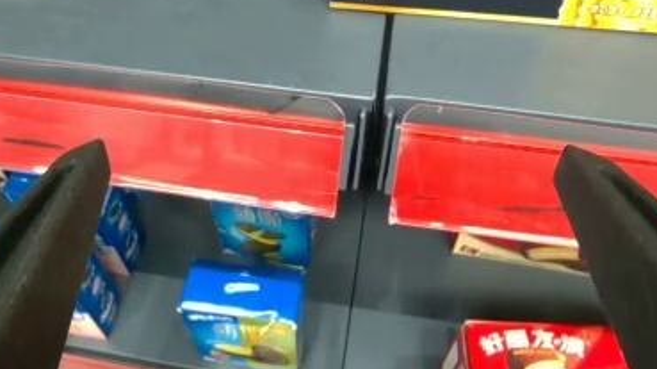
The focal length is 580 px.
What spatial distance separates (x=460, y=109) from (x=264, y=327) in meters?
0.336

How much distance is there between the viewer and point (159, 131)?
0.226 metres

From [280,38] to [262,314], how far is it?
30.4 cm

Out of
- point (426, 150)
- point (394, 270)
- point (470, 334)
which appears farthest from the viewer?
point (394, 270)

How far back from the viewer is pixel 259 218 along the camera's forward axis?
571mm

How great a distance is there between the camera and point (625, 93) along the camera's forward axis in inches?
8.73

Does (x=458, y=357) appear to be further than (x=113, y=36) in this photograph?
Yes

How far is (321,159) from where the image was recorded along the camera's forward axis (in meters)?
0.225

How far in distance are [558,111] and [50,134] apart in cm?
19.8

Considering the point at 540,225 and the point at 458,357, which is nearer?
the point at 540,225

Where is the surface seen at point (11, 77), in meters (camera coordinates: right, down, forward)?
(-0.129, -0.044, 0.229)

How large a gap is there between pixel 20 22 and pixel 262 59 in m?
0.108

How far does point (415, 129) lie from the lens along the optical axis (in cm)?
21.4

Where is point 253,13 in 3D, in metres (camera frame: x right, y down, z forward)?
(-0.032, -0.073, 0.246)

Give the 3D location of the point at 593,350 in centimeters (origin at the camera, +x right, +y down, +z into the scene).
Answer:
(21.6, 13.6, 48.9)

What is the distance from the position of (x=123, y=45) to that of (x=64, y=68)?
2.5 centimetres

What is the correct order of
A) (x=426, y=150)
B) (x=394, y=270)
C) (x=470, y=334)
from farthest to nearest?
(x=394, y=270) > (x=470, y=334) > (x=426, y=150)

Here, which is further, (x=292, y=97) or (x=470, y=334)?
(x=470, y=334)

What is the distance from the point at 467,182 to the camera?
221 millimetres

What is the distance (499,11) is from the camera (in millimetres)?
238

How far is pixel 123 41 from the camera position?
235 millimetres

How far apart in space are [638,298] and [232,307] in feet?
1.386

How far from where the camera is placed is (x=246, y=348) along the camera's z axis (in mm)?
550
